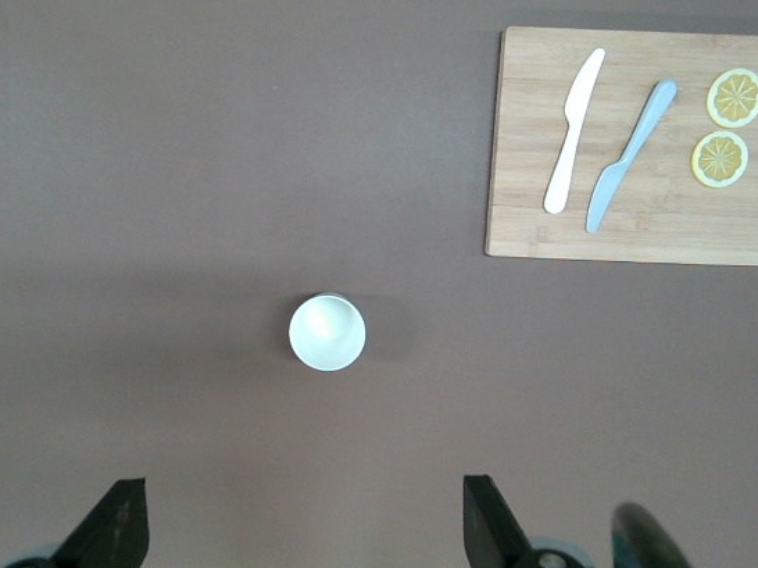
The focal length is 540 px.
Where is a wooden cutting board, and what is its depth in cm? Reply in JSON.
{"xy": [665, 217], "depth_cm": 58.8}
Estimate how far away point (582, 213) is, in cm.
58.7
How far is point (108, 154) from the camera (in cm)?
58.6
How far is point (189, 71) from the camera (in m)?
0.57
